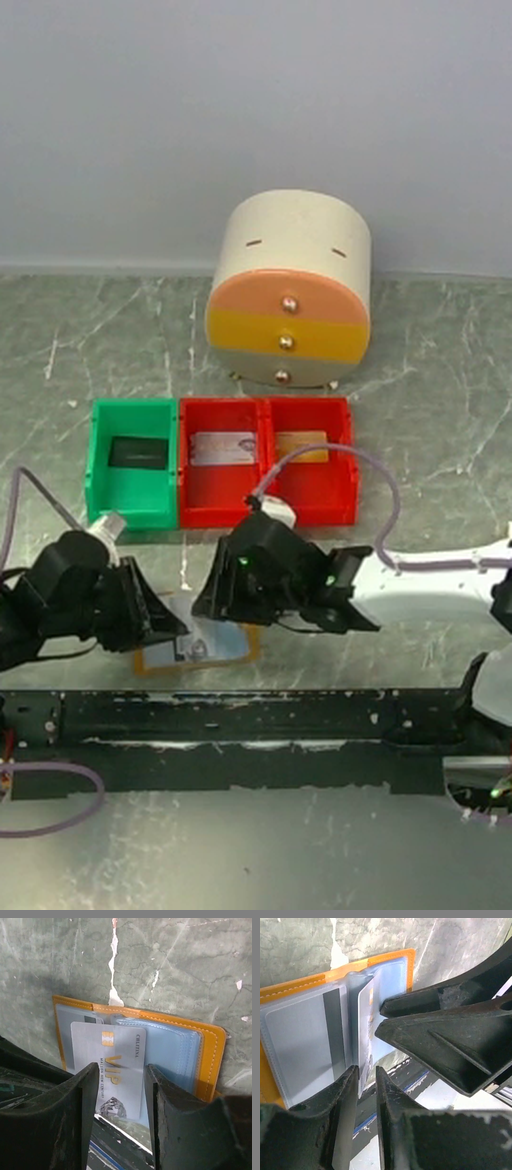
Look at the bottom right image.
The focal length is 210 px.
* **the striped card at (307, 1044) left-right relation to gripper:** Left.
